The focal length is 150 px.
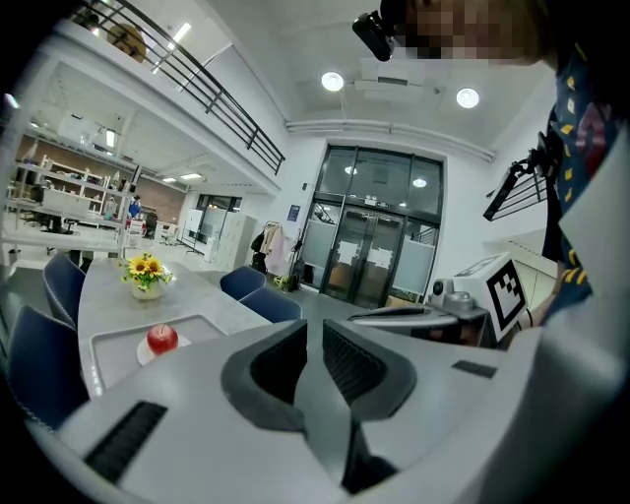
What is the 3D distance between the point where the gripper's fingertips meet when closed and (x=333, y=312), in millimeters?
3008

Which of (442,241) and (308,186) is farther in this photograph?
(308,186)

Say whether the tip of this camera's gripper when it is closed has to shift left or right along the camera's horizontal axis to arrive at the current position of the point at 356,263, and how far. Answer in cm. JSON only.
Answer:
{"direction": "right", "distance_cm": 105.1}

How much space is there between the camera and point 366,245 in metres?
3.58

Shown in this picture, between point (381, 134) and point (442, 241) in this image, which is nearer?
point (442, 241)

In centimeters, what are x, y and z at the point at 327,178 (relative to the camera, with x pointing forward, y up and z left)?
(395.4, 206.9, -36.5)

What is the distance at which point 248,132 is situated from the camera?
9.170 ft

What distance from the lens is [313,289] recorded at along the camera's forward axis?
12.567 ft

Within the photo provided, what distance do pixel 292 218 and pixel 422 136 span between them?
4110 mm

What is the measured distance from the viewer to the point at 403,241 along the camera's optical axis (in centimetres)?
335.6

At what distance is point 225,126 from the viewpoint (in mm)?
2178

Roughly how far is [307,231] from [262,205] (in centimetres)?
162.4

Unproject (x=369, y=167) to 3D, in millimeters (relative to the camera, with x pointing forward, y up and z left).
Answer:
(3650, 2314, -1522)

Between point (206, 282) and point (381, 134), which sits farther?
point (381, 134)

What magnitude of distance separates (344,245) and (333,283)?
102.3 centimetres

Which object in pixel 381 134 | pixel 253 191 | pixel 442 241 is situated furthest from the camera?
pixel 253 191

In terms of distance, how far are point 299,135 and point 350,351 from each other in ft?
17.91

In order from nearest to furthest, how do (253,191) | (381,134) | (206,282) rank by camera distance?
(206,282)
(381,134)
(253,191)

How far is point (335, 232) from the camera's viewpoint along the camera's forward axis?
3773 mm

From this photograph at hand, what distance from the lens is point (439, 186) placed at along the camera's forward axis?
3110 mm

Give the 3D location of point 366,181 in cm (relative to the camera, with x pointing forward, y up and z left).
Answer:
(365.4, 187.9, -140.0)

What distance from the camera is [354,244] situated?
3656 mm

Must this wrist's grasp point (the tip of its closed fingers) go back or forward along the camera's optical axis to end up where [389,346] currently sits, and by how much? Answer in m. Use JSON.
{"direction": "back", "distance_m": 0.051}

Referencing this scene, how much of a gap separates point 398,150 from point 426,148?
77.9 cm

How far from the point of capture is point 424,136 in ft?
8.93

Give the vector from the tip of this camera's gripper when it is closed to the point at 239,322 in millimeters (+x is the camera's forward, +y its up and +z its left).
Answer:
(439, -243, 319)

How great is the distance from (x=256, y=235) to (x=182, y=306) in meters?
3.87
